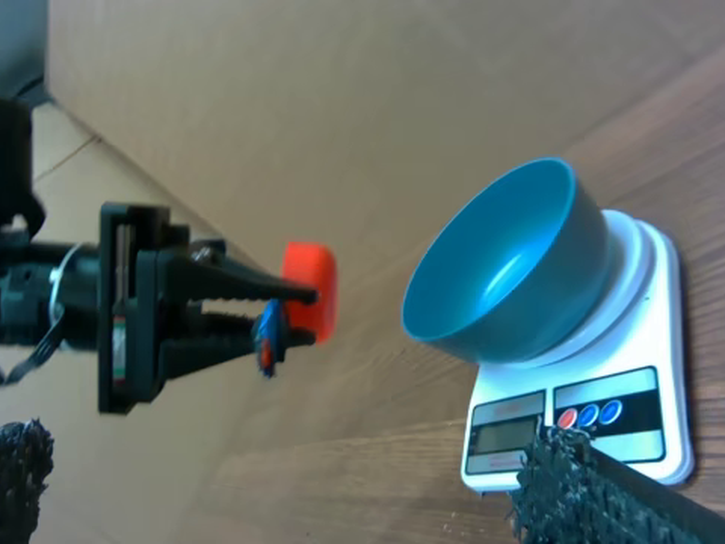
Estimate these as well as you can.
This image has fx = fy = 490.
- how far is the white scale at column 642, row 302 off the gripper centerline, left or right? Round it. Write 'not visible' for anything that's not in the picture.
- right 0.22 m
